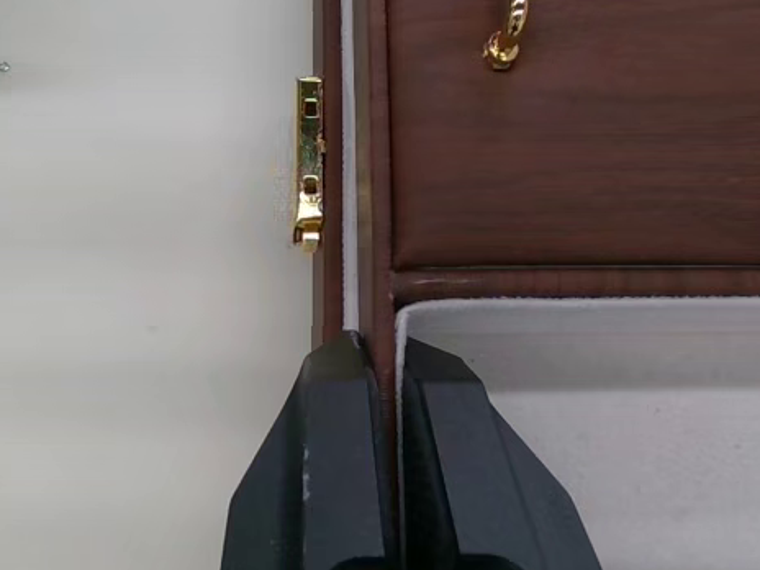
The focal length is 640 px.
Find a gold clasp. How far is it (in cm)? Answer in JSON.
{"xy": [308, 164], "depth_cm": 12.9}
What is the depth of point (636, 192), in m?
0.088
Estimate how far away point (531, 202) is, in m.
0.086
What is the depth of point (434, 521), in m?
0.064
